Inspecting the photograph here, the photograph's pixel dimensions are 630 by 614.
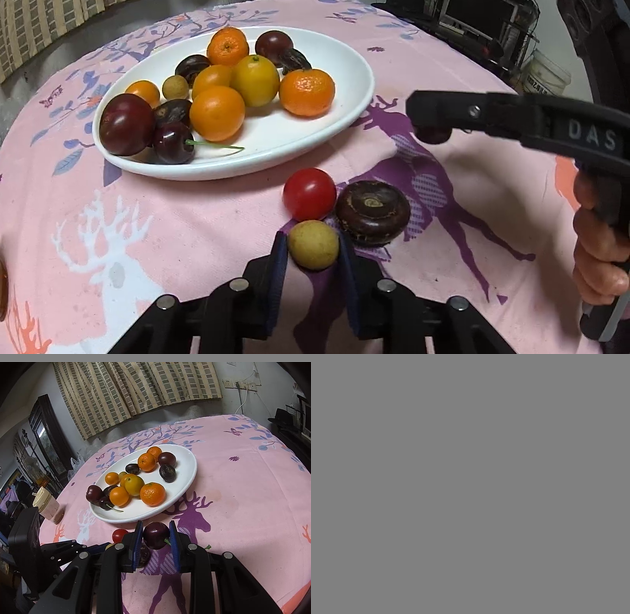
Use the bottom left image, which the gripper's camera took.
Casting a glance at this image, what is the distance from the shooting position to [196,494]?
206 mm

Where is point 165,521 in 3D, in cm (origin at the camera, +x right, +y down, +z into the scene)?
(1.5, 4.3, 18.8)

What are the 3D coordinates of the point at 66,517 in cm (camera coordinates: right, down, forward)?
(-28.2, 7.2, 29.3)

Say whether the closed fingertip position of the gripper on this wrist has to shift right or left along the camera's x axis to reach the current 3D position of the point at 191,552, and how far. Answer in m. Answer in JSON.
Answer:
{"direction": "right", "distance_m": 0.023}

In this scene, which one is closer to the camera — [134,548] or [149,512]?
[134,548]

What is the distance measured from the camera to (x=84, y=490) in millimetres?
364

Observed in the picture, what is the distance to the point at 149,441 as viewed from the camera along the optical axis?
0.449 meters

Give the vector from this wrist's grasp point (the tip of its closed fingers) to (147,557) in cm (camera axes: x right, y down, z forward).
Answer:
(-1.3, 5.3, 2.2)

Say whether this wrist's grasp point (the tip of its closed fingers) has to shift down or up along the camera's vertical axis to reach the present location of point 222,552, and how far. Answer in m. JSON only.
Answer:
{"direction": "down", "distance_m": 0.037}

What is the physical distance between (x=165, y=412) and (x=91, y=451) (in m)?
0.862

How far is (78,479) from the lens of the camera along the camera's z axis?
1.507ft

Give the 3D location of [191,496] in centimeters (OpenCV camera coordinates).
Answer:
(6.2, 0.4, 20.6)

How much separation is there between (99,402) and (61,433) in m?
0.788

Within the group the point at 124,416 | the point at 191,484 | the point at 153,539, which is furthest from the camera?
the point at 124,416

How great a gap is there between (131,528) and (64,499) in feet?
1.270

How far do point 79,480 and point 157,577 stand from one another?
19.58 inches

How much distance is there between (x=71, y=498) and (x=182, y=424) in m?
0.579

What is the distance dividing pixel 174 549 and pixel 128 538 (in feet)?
0.128

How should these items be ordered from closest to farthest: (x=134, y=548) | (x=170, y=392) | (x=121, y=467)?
1. (x=134, y=548)
2. (x=121, y=467)
3. (x=170, y=392)

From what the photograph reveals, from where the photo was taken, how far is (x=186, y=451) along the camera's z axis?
0.256 m

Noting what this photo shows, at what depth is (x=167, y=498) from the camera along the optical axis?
0.208 metres

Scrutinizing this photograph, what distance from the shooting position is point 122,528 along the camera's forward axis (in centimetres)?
20.3

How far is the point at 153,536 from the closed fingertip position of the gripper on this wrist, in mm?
19

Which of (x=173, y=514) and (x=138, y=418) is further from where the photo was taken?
(x=138, y=418)

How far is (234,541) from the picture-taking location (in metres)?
0.124

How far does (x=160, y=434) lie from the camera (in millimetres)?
474
